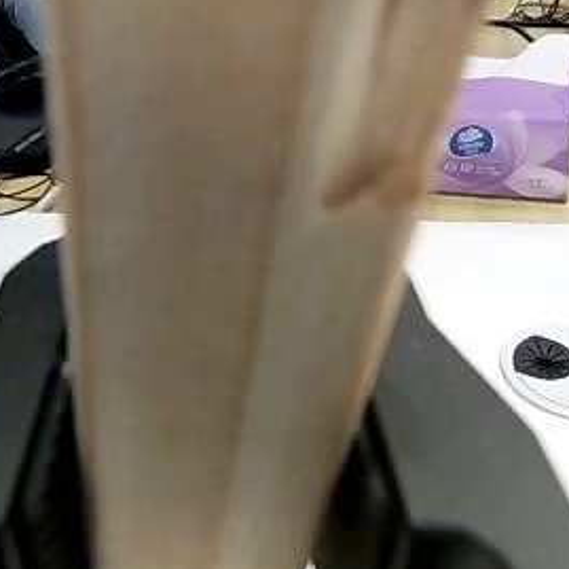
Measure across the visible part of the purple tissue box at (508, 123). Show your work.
Actual size: about 9.4 cm
Edge pixels: (503, 195), (514, 58)
Size in pixels = sqrt((514 - 503)^2 + (195 - 58)^2) = 137 px
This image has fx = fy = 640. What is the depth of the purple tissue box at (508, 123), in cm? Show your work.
Distance from the camera = focal length * actual size / size in pixels = 640 * 9.4 / 137 = 43.9 cm
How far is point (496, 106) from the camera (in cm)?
41.8
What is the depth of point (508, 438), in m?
0.062
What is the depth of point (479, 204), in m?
0.427
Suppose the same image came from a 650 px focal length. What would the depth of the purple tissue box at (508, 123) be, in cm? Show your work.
Distance from the camera = focal length * actual size / size in pixels = 650 * 9.4 / 137 = 44.6 cm
